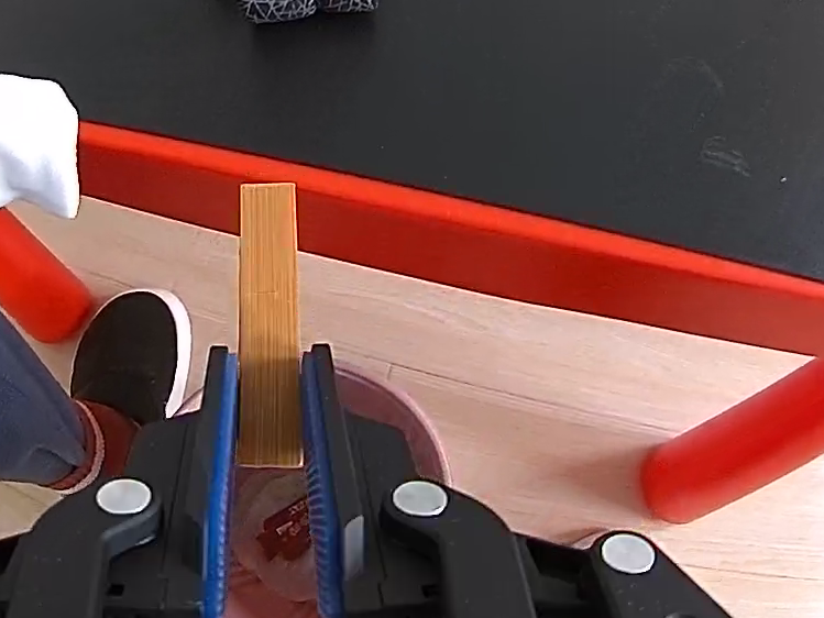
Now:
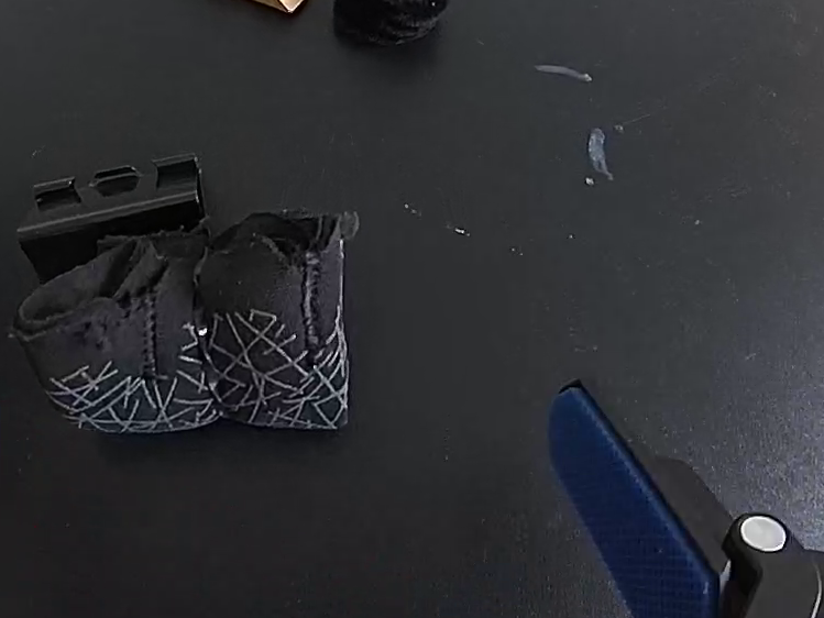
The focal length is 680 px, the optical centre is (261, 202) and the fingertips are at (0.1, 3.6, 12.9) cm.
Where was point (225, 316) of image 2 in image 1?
out of view
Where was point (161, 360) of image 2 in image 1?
out of view
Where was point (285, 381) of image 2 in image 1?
out of view
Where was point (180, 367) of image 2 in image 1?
out of view
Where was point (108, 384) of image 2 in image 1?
out of view
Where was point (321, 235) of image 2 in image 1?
out of view
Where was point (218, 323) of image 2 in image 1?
out of view
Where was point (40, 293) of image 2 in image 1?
out of view
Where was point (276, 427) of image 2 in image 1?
[342, 7]
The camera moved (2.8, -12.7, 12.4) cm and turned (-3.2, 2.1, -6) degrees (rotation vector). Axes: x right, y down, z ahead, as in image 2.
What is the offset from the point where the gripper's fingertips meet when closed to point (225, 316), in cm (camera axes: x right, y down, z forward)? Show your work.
Same point in image 1: out of view, so can't triangulate
Depth: about 11.2 cm
Right of the camera = (x - centre x) * depth / focal length = (225 - 261) * 11.2 / 680 = -0.6 cm
Down from the camera = (y - centre y) * depth / focal length = (316 - 202) * 11.2 / 680 = 1.9 cm
Offset = (right, down, depth) - fingertips = (-0.6, 1.9, 11.2) - (0.1, 3.6, 12.9) = (-0.7, -1.7, -1.7) cm
Between the fingers? no
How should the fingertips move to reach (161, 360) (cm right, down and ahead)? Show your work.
Same point in image 1: out of view, so can't triangulate
Depth: about 11.3 cm
Right of the camera = (x - centre x) * depth / focal length = (161 - 261) * 11.3 / 680 = -1.7 cm
Down from the camera = (y - centre y) * depth / focal length = (360 - 202) * 11.3 / 680 = 2.6 cm
Offset = (right, down, depth) - fingertips = (-1.7, 2.6, 11.3) - (0.1, 3.6, 12.9) = (-1.8, -1.0, -1.6) cm
Between the fingers? maybe
